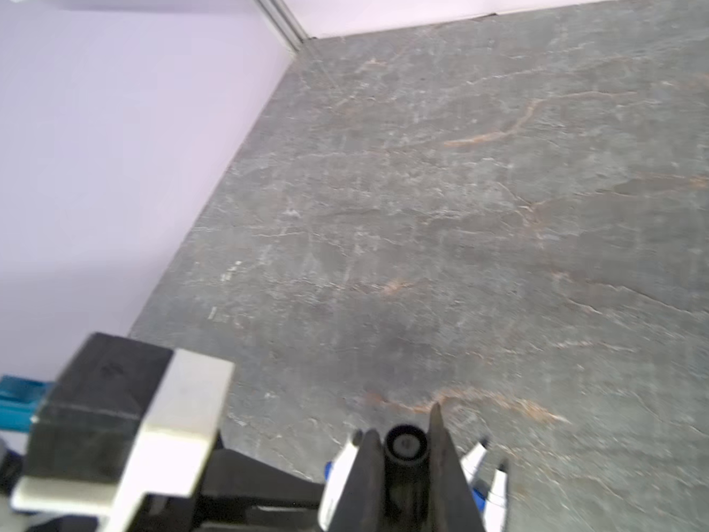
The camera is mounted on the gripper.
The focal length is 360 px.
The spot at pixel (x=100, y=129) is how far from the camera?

0.561m

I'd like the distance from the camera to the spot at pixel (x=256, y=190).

0.576m

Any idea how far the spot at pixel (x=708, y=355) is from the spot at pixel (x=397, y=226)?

0.275m

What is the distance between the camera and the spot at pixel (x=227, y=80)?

0.652m

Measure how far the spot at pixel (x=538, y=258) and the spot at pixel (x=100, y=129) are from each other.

0.608m

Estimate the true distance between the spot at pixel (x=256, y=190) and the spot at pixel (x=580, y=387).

0.493m

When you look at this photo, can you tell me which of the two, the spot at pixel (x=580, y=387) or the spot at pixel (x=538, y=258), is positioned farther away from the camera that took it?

the spot at pixel (x=538, y=258)

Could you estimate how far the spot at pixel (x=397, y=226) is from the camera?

0.392m

